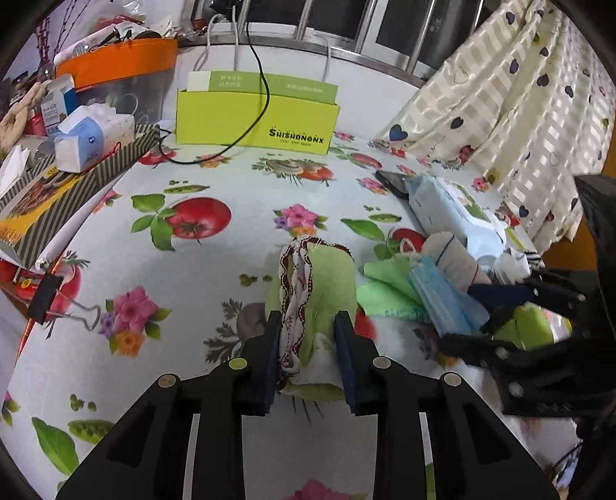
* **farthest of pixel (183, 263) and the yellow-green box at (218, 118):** yellow-green box at (218, 118)
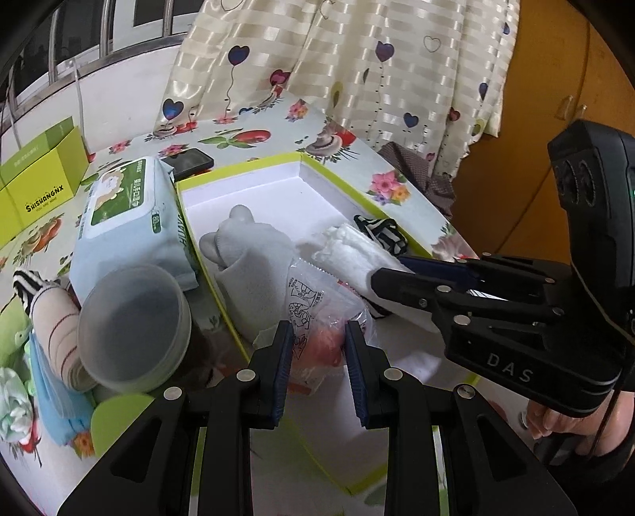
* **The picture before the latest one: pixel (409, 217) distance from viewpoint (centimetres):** 31
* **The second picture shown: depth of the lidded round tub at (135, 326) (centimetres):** 9
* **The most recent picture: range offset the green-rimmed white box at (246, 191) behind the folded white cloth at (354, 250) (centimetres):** 11
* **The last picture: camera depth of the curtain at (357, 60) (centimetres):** 39
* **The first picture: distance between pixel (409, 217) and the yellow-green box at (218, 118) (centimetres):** 33
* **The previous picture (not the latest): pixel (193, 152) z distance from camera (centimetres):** 31
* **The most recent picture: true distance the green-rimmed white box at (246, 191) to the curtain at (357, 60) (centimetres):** 42
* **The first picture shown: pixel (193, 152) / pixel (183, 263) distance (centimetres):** 23
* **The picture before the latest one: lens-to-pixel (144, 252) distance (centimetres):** 17
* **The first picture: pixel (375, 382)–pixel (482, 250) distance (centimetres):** 23
